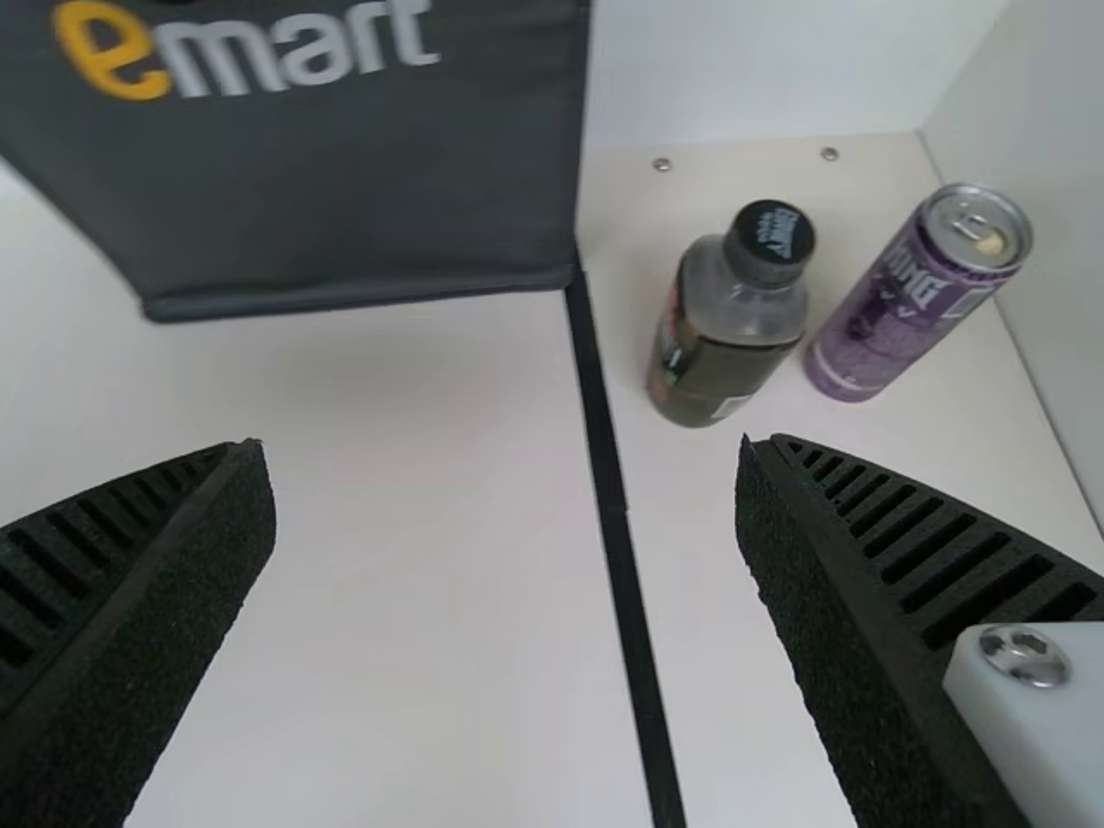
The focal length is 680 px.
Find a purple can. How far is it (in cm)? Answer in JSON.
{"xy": [963, 242], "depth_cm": 32.8}
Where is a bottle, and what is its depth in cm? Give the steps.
Location: (737, 306)
Endpoints: (672, 292), (800, 337)
Size in the image = sqrt((800 - 672)^2 + (337 - 292)^2) = 136 px
True size: about 6.9 cm
Distance from the camera = focal length * true size / size in the image = 680 * 6.9 / 136 = 34.5 cm
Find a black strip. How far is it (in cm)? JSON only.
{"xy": [646, 694], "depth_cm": 37.9}
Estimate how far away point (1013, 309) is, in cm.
49.2
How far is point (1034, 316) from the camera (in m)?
0.47
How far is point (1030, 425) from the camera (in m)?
0.46
